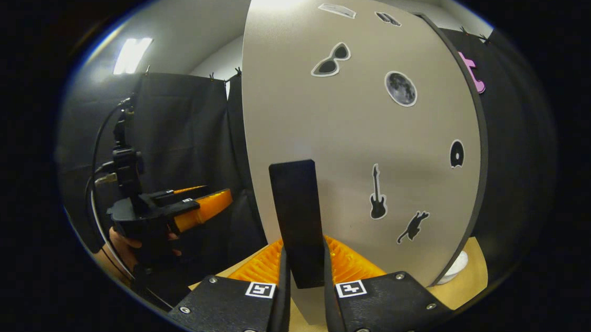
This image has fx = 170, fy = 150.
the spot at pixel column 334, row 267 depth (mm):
94
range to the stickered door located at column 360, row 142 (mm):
133
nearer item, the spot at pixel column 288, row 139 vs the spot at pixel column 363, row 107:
spot at pixel column 363, row 107
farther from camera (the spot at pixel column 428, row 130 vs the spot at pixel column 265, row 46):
spot at pixel column 265, row 46
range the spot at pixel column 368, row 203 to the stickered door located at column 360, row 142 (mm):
62
